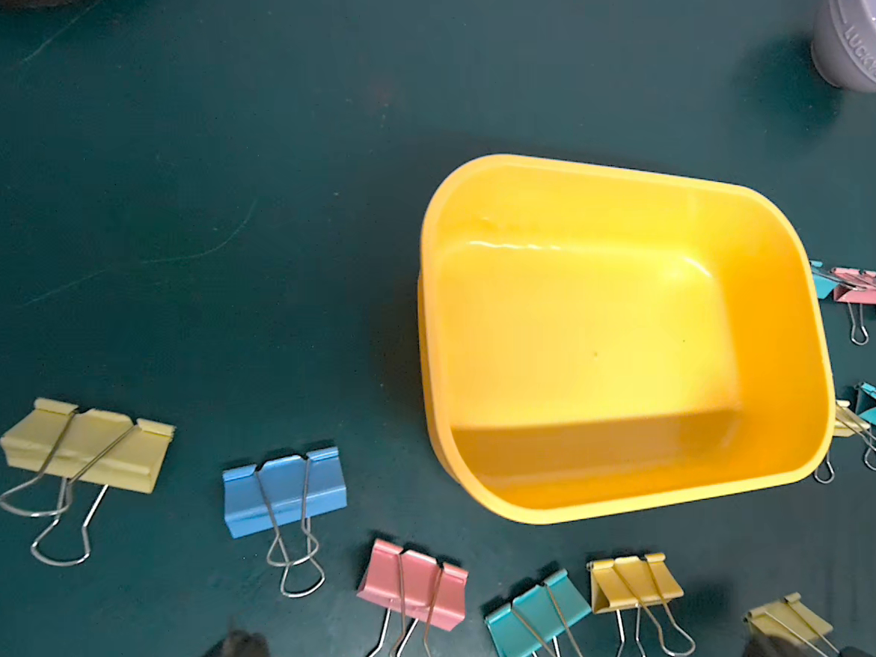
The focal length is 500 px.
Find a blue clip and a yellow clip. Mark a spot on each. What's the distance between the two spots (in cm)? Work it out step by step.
Blue clip: at (251, 503), depth ≈ 22.5 cm
Yellow clip: at (132, 463), depth ≈ 20.9 cm
Offset in the image plane ≈ 4.6 cm
Depth offset = 22.5 − 20.9 = 1.6 cm
Distance = √(offset in the image plane² + depth offset²) = √(4.6² + 1.6²) = 4.9 cm
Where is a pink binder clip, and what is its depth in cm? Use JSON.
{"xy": [411, 585], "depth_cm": 24.5}
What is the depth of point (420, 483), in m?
0.27
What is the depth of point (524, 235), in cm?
30.0
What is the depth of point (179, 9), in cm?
26.2
